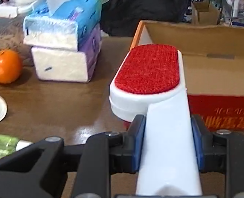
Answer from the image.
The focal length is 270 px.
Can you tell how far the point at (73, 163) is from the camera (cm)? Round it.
10 centimeters

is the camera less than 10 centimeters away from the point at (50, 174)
yes

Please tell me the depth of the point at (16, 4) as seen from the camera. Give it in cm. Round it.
47 centimeters

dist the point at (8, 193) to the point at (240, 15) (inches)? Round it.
84 inches

